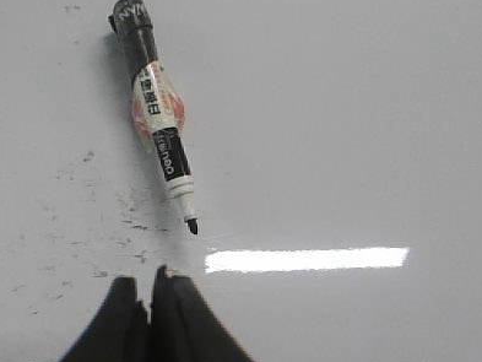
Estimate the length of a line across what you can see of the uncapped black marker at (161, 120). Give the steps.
True span: about 11.9 cm
Opposite edges: (117, 3), (192, 202)
Span in pixels = sqrt((192 - 117)^2 + (202 - 3)^2) = 213 px
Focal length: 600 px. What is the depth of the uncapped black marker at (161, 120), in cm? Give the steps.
Distance from the camera = focal length * true span / span in pixels = 600 * 11.9 / 213 = 33.5 cm
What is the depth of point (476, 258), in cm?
33.0
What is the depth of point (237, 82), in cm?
35.3
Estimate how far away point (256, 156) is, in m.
0.345
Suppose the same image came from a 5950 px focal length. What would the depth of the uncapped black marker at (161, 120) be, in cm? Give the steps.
Distance from the camera = focal length * true span / span in pixels = 5950 * 11.9 / 213 = 332.4 cm
